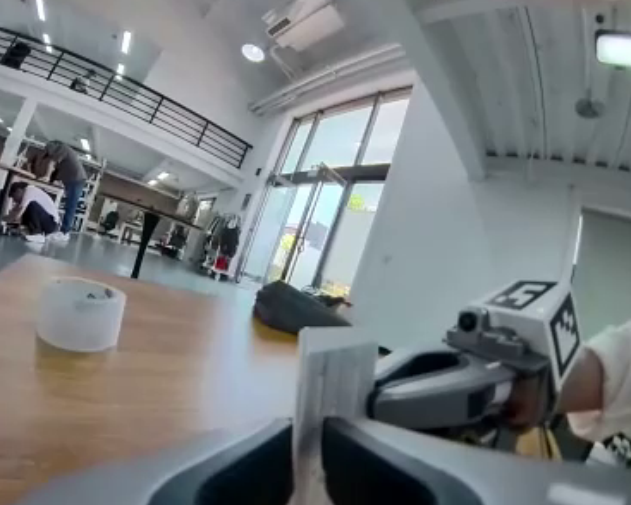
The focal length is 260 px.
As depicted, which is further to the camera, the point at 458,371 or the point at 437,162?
the point at 437,162

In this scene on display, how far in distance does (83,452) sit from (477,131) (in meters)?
3.05

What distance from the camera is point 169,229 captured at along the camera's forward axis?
219.74 inches

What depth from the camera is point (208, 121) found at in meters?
5.21

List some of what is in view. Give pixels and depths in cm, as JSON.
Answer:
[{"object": "white card", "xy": [330, 383], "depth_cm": 10.5}]

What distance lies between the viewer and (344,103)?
4.85 meters

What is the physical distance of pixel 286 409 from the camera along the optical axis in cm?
28.4

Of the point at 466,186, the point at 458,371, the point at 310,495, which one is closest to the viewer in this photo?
the point at 310,495

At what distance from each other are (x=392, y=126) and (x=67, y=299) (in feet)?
15.32

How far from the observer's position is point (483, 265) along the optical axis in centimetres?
242.9

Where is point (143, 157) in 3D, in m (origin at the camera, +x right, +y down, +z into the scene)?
(-3.625, -2.157, 4.862)

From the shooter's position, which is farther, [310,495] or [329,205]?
[329,205]

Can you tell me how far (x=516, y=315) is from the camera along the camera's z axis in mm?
183

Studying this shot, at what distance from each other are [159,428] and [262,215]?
5049 mm

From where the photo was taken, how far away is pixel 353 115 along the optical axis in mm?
4725

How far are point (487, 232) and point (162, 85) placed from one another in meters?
6.08

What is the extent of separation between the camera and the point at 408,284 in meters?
2.89

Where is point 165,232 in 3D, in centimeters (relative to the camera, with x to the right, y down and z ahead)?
(-349.0, -54.1, 558.6)
